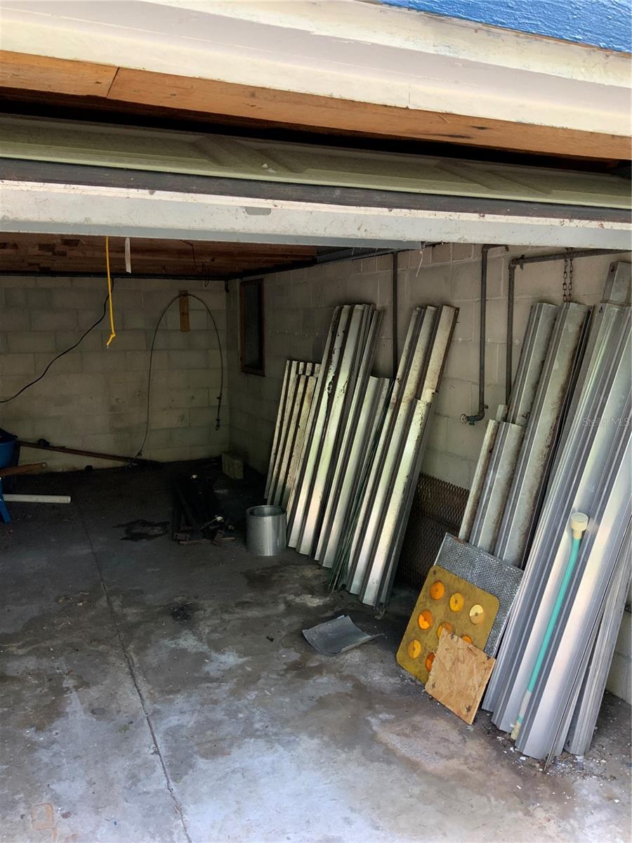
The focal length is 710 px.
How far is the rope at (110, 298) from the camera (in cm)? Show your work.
Opposite edges: (108, 236), (110, 346)
Physical size ≈ 32.8 cm
Apparent size = √((110 − 108)² + (346 − 236)²) = 110 px
Depth = focal length × physical size / apparent size = 710 × 32.8 / 110 = 211.7 cm
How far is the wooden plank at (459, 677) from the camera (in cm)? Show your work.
Opposite edges: (469, 642), (445, 707)
Physical size ≈ 26.7 cm
Apparent size = √((469 − 445)² + (707 − 642)²) = 69 px
Depth = focal length × physical size / apparent size = 710 × 26.7 / 69 = 274.7 cm
